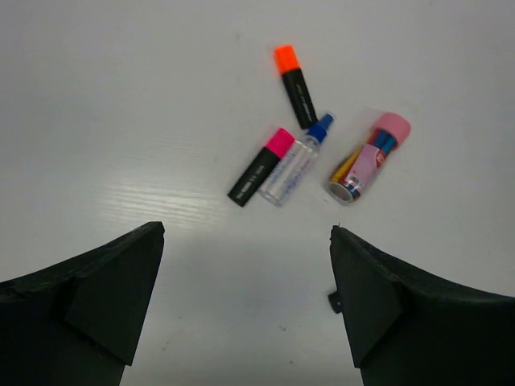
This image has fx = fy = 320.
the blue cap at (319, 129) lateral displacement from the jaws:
right: 7.7 cm
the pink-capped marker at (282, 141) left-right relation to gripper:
right
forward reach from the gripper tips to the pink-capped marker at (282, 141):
20.2 cm
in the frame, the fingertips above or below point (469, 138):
below
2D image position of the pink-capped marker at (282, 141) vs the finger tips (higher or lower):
higher
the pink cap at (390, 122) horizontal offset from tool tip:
right: 17.0 cm
